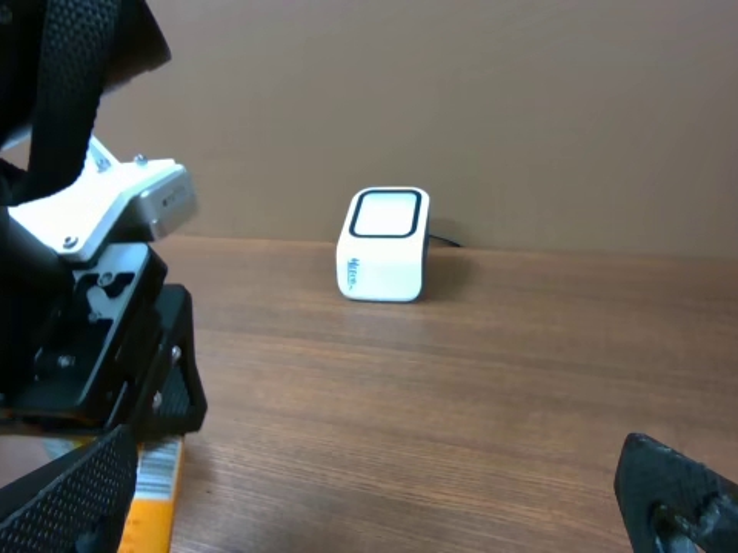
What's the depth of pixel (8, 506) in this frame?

Around 6.5 cm

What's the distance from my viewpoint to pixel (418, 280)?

Around 50.9 cm

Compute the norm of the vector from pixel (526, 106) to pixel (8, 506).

Around 56.7 cm

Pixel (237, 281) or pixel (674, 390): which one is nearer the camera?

Pixel (674, 390)

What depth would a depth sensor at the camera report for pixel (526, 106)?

Around 54.1 cm

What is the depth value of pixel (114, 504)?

Around 8.8 cm

